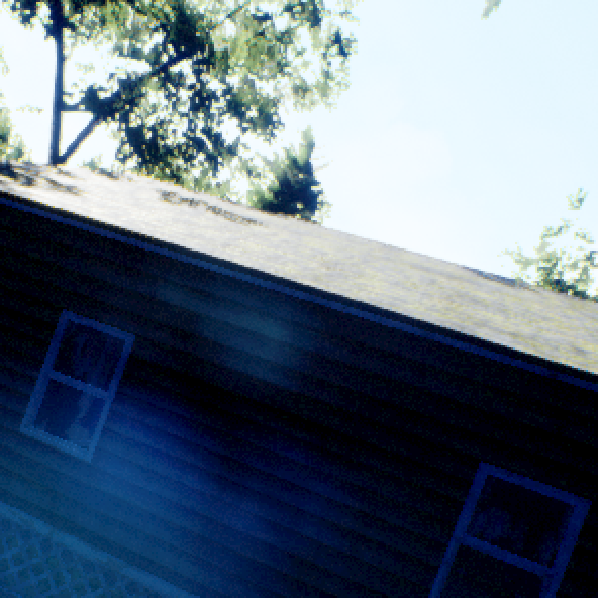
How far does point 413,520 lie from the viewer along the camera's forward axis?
6.57m

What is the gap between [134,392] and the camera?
23.9ft

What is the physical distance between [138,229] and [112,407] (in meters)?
2.20

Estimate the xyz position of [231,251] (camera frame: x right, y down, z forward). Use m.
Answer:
(-0.71, -0.45, 6.62)

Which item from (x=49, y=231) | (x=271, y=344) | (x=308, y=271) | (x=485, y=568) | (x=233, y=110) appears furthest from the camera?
(x=233, y=110)

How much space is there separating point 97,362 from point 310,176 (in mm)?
23143

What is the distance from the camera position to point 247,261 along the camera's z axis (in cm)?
626

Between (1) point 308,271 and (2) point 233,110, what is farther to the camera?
(2) point 233,110

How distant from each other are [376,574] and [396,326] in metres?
2.67

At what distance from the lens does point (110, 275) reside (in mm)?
7628

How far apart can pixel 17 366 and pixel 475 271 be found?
26.0ft

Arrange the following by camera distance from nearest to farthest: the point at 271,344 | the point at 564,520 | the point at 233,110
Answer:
the point at 271,344
the point at 564,520
the point at 233,110

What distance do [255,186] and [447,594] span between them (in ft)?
79.0

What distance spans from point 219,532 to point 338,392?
2012 millimetres

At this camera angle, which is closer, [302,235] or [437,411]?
[437,411]

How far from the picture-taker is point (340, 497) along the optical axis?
6710 mm

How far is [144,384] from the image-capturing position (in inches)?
286

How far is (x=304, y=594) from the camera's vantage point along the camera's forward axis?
6538 millimetres

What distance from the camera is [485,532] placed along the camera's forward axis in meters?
15.7

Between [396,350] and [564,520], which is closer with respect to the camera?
[396,350]

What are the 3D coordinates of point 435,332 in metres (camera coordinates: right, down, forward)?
(1.12, 0.32, 5.72)

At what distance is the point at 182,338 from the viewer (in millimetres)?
7332

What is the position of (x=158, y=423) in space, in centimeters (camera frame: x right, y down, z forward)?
(-162, 144, 716)
